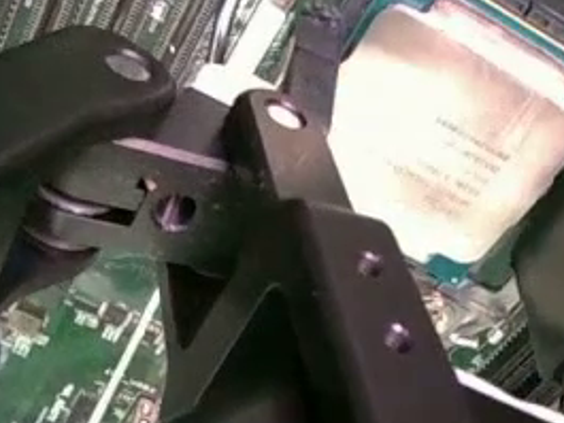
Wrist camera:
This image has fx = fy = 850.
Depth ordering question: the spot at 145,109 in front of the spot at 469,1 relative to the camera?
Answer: Yes.
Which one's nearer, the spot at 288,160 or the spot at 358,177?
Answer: The spot at 288,160.
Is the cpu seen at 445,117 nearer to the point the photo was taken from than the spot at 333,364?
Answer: No.
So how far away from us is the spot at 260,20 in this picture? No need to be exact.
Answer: Around 14 cm.
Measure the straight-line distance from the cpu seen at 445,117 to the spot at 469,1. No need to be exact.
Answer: Around 2 cm.
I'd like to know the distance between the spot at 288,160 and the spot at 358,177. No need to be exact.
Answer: Around 5 cm.
